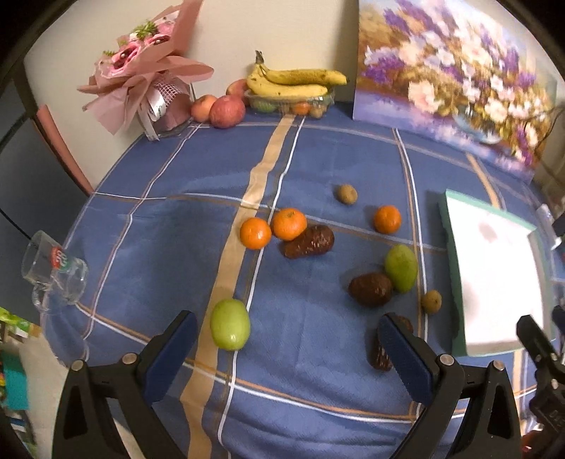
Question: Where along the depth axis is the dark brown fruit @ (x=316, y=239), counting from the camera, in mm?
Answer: About 226 mm from the camera.

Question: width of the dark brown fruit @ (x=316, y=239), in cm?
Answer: Around 3.0 cm, I'd say.

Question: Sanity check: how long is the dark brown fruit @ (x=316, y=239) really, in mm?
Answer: It comes to about 54 mm.

